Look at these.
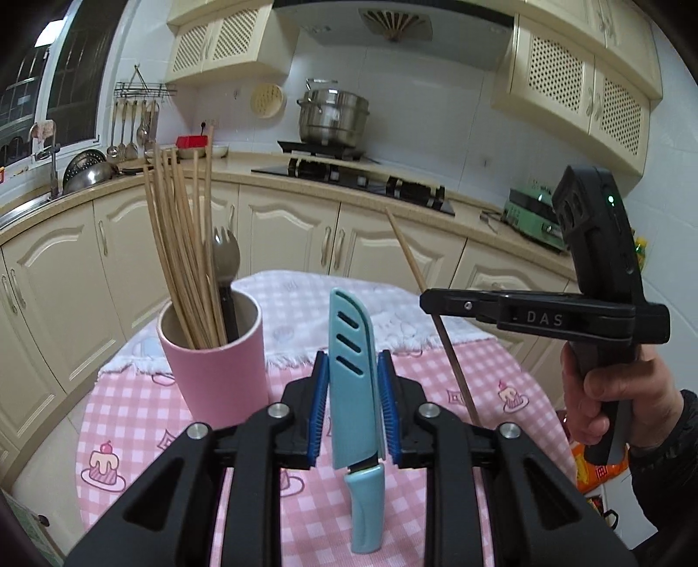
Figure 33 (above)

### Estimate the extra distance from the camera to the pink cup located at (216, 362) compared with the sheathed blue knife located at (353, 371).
About 35 millimetres.

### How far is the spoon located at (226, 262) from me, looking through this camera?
About 205 millimetres.

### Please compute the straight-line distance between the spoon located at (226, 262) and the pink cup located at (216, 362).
About 90 millimetres.

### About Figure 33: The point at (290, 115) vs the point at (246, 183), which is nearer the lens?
The point at (246, 183).

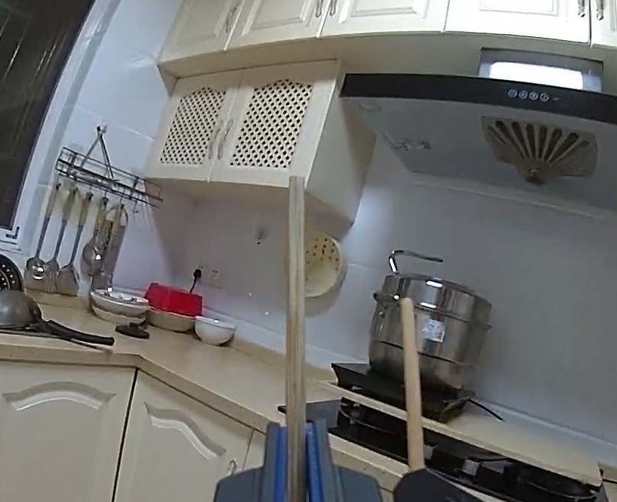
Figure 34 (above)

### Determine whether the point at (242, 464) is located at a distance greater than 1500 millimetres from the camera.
Nope.

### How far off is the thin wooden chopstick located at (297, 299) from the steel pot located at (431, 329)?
About 901 millimetres.

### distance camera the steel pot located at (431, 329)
About 990 millimetres.

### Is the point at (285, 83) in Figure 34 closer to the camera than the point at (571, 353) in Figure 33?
Nope.

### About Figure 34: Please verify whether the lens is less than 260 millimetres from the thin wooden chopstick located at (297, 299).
Yep.

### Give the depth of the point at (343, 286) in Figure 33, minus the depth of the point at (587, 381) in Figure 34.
-642 millimetres.

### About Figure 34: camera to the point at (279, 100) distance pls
About 1437 millimetres.

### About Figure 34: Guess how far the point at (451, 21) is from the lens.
About 1055 millimetres.

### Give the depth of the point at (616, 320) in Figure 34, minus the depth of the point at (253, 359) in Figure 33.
907 millimetres.

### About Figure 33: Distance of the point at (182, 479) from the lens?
About 45 millimetres.

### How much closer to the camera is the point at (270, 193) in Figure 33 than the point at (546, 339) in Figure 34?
318 millimetres.

